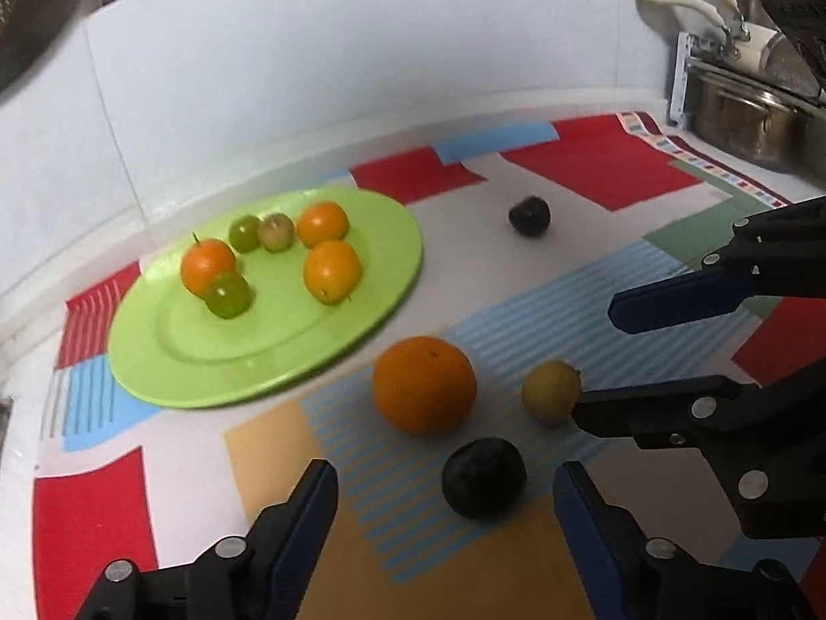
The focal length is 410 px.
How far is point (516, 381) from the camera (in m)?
0.189
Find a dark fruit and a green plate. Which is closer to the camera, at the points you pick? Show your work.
Dark fruit: at (484, 477), depth ≈ 13.3 cm
Green plate: at (175, 356), depth ≈ 20.4 cm
Compare the depths: 13.3 < 20.4
Answer: dark fruit
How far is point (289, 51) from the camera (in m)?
0.259
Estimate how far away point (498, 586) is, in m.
0.128
